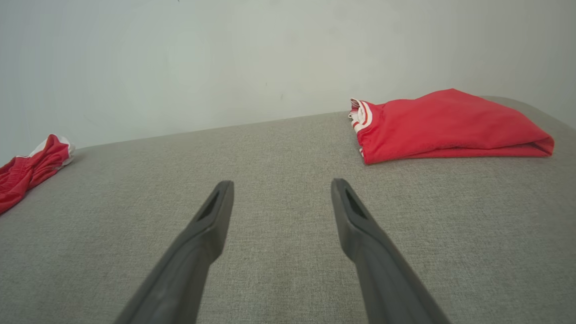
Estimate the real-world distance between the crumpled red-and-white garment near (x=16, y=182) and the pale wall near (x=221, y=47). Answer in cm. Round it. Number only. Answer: 45
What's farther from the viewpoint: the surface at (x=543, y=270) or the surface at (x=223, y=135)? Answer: surface at (x=223, y=135)
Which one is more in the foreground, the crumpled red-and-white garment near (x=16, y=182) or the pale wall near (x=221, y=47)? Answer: crumpled red-and-white garment
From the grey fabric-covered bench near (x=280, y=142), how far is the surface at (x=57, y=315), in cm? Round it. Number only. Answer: 30
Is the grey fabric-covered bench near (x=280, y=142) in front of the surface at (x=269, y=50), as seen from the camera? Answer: yes
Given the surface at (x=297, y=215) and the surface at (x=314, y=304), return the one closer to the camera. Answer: surface at (x=314, y=304)
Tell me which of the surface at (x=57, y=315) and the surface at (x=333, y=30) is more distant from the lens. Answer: surface at (x=333, y=30)
